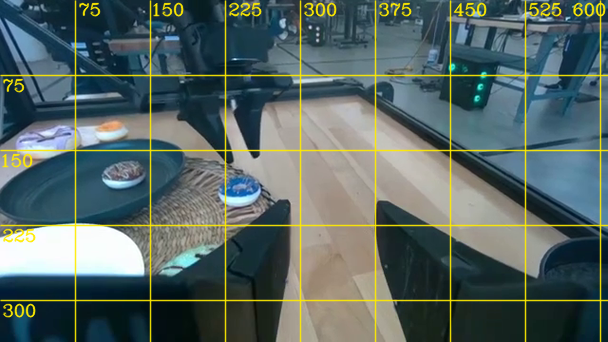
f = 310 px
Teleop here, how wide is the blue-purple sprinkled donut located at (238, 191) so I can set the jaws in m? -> 0.050m
